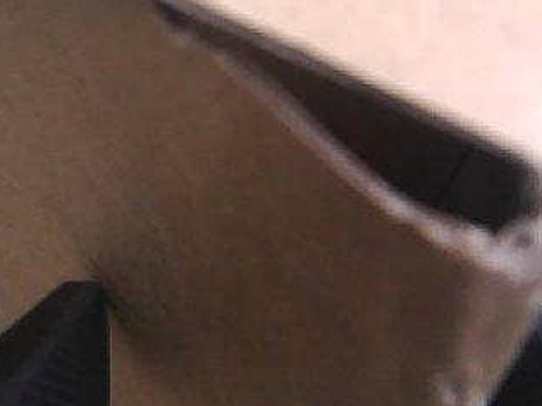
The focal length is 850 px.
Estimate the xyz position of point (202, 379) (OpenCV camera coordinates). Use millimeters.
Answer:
(-10, 25, 125)

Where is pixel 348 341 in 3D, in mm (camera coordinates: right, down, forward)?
(8, 14, 88)

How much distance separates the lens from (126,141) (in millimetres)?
94

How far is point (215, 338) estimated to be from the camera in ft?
0.366

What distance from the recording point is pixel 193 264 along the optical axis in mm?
102

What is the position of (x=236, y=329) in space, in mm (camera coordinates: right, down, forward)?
(-4, 15, 105)

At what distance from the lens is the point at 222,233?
0.301ft

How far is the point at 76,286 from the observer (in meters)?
0.117

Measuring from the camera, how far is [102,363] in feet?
0.392

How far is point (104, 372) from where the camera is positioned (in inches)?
4.77

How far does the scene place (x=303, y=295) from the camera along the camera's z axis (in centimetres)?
8.8

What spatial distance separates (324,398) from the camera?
0.101 metres
